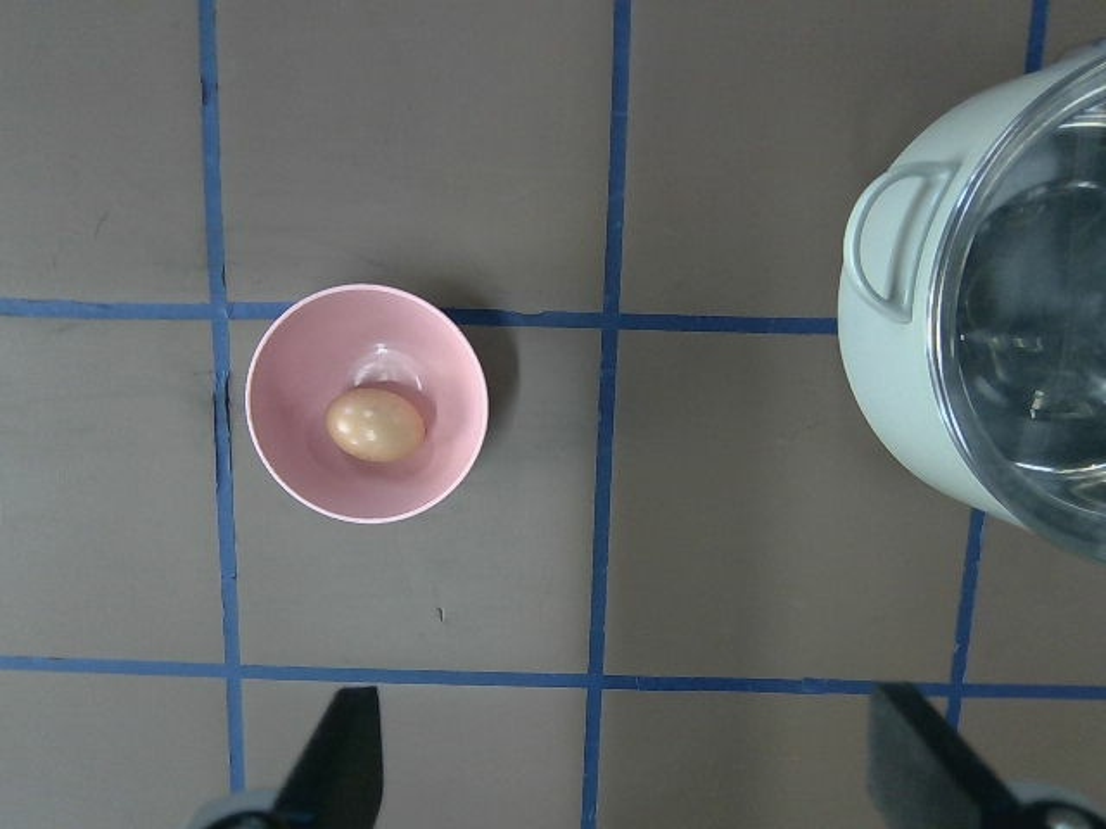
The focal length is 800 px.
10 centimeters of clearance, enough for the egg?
yes

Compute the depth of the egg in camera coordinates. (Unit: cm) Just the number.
46.3

